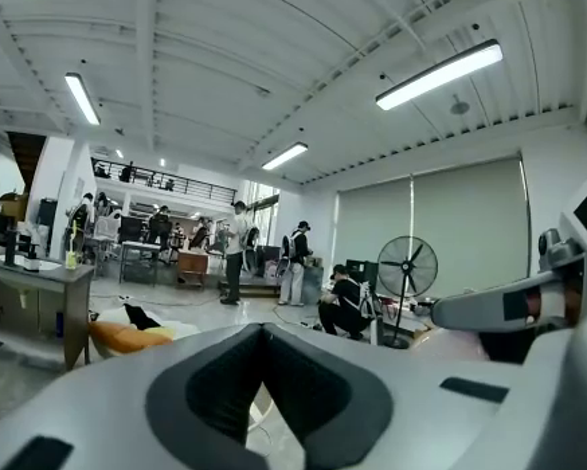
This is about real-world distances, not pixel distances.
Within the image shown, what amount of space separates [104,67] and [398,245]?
435.2 centimetres

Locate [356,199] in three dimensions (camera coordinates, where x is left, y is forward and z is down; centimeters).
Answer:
(-136.8, 432.2, -75.3)

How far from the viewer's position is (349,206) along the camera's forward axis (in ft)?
14.56

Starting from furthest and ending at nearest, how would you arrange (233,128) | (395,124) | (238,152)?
(238,152), (233,128), (395,124)

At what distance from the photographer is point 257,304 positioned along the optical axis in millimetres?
3600

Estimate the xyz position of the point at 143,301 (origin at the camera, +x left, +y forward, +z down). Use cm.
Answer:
(212.6, 236.7, 100.4)

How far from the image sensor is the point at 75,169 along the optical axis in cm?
239.4

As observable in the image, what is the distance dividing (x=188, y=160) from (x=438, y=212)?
474.8cm

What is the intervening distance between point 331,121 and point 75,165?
4633 millimetres

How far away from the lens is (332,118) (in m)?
2.54

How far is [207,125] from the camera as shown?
2774mm

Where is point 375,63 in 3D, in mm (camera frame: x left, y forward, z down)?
(-844, 1543, -1596)

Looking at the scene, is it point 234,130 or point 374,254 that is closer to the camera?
point 234,130

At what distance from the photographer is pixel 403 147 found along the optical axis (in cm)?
304.0

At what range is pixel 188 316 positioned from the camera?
2.37 metres

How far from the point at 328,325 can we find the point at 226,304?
177.9cm

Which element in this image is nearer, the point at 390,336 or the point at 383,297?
the point at 390,336

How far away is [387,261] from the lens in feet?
8.99

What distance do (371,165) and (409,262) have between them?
204.1 cm

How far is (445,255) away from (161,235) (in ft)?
17.21

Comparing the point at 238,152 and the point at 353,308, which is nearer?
the point at 353,308

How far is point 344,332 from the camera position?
2.42 m

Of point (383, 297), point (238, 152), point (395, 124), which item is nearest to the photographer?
point (395, 124)
